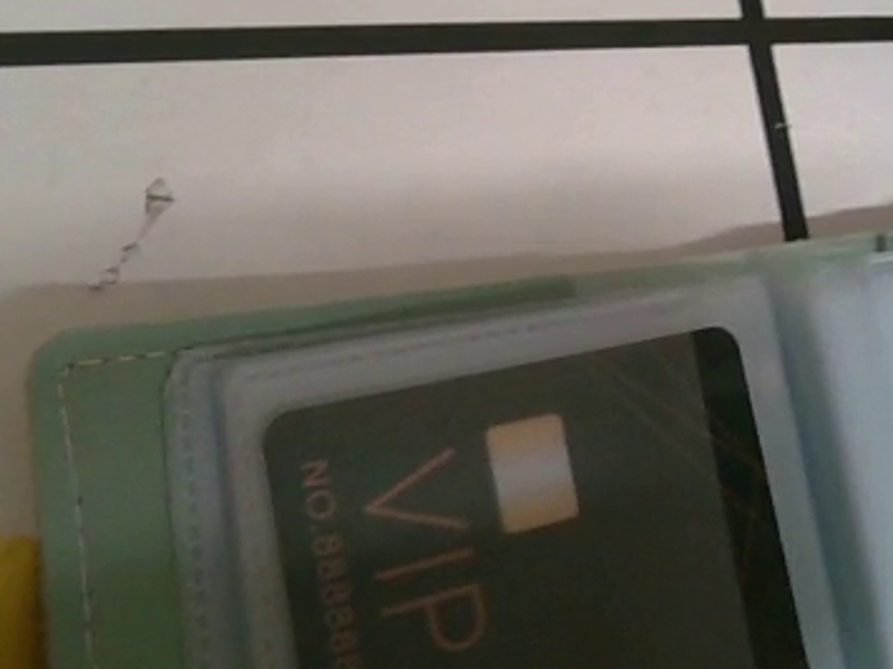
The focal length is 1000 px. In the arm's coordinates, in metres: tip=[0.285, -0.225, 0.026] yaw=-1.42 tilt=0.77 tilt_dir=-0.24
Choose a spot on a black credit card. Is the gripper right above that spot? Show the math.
Black credit card: at (539, 627)
Spot straight below the gripper: (522, 584)
Offset right in the image ≈ 0.002 m
Offset up in the image ≈ -0.004 m
Image right, in the arm's axes = (cos(yaw), sin(yaw)) = (cos(-1.42), sin(-1.42)) = (0.150, -0.989)
Image up, in the arm's axes = (-sin(yaw), cos(yaw)) = (0.989, 0.150)
Move = offset right * image right + offset up * image up = 0.002 * (0.150, -0.989) + (-0.004) * (0.989, 0.150) = (-0.004, -0.003) m
Goal = tip + move = (0.285, -0.225) + (-0.004, -0.003) = (0.281, -0.228) m
Distance to move = sqrt((-0.004)^2 + (-0.003)^2) = 0.005 m
Lined up (within 0.02 m)? 0.005 < 0.02, so yes
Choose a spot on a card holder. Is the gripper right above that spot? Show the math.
Card holder: at (106, 451)
Spot straight below the gripper: (522, 584)
Offset right in the image ≈ -0.041 m
Offset up in the image ≈ 0.012 m
Image right, in the arm's axes = (cos(yaw), sin(yaw)) = (cos(-1.42), sin(-1.42)) = (0.150, -0.989)
Image up, in the arm's axes = (-sin(yaw), cos(yaw)) = (0.989, 0.150)
Move = offset right * image right + offset up * image up = -0.041 * (0.150, -0.989) + 0.012 * (0.989, 0.150) = (0.006, 0.042) m
Goal = tip + move = (0.285, -0.225) + (0.006, 0.042) = (0.291, -0.183) m
Distance to move = sqrt(0.006^2 + 0.042^2) = 0.042 m
Lined up (within 0.02 m)? 0.042 >= 0.02, so no
